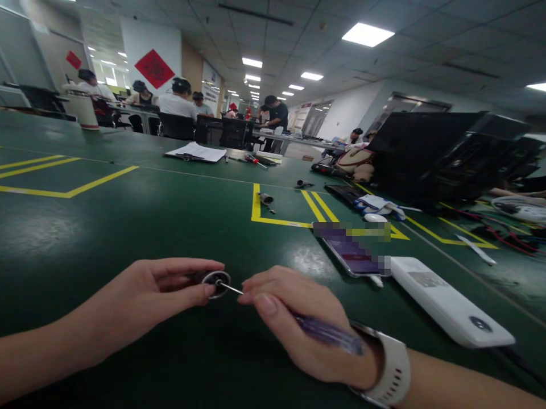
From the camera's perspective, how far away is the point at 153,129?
2450mm

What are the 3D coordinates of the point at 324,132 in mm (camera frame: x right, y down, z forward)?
(2093, -4005, 7681)

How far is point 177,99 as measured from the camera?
1.962 metres

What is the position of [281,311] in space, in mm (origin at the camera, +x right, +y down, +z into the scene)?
(5, 99, 125)

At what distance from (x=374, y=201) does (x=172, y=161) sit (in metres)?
0.743

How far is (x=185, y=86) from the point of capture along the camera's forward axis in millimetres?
1973

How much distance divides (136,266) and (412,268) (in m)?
0.405

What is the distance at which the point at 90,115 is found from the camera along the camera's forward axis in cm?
77.0

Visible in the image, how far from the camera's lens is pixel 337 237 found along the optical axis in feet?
1.371

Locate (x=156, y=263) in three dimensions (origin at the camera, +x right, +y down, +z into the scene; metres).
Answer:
(-0.103, 0.069, 0.147)

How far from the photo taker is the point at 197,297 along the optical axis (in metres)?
0.141

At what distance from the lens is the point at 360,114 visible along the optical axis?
227.75 inches

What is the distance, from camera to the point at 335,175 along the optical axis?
36.33 inches

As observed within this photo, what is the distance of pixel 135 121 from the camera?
3561mm
